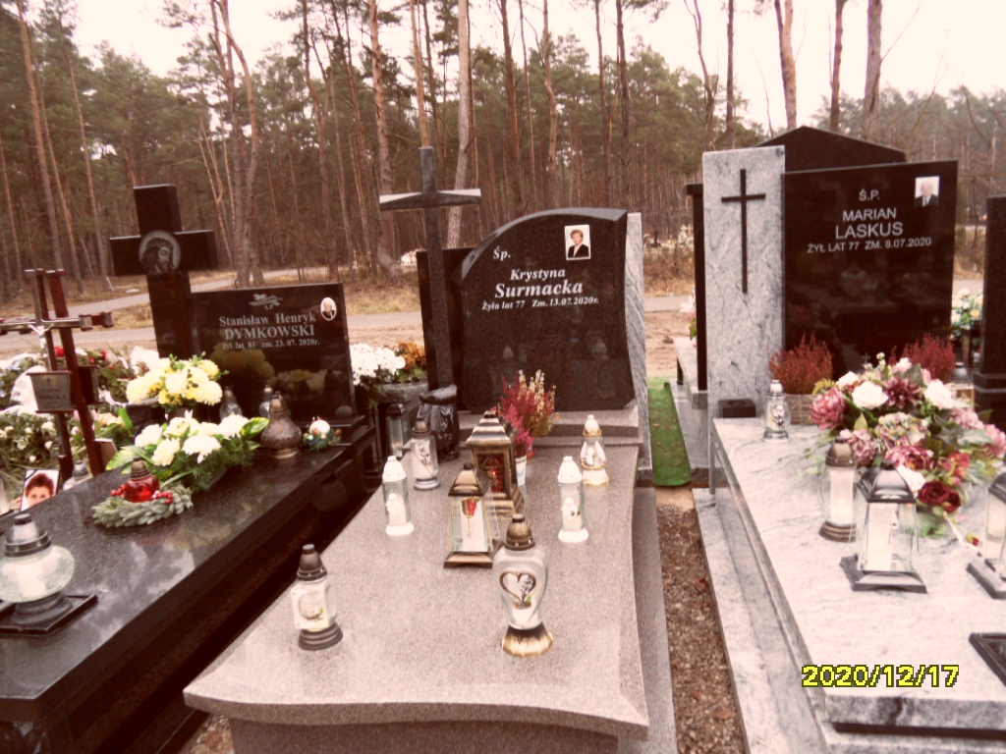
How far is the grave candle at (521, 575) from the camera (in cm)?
164.4
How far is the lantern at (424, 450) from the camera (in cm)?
246.7
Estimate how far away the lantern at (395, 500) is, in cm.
208.2
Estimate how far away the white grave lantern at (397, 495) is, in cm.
211.1
